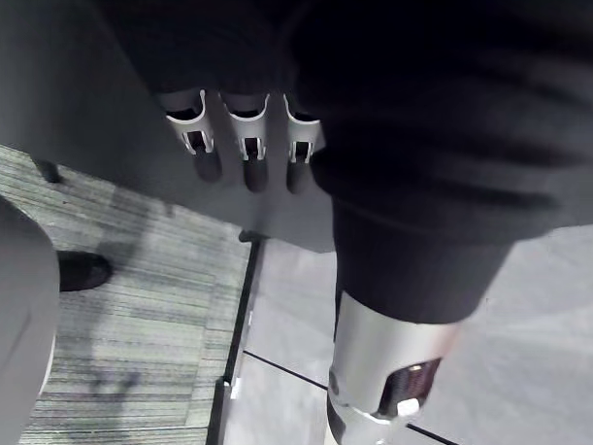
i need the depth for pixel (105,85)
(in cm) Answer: 20.3
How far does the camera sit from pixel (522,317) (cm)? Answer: 29.3
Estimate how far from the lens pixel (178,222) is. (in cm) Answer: 68.2
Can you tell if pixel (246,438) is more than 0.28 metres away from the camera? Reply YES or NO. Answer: YES
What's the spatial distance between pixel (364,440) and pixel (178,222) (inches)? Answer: 25.7
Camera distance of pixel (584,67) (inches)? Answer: 1.5
